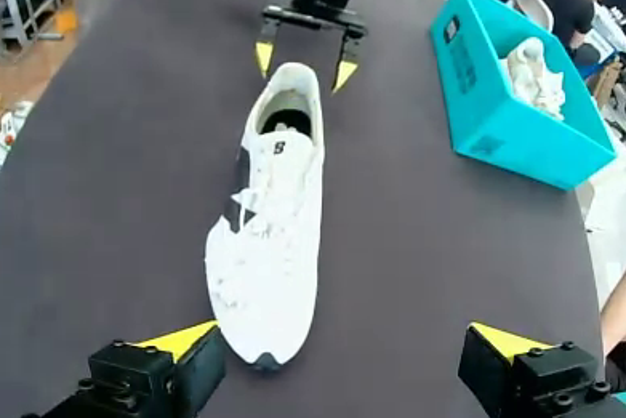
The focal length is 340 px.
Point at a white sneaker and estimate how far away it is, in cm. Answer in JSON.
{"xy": [263, 244], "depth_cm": 27.8}
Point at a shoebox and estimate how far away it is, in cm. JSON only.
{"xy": [501, 132], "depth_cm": 45.0}
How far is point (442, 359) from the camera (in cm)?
35.5
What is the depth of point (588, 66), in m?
1.59
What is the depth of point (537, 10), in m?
1.39
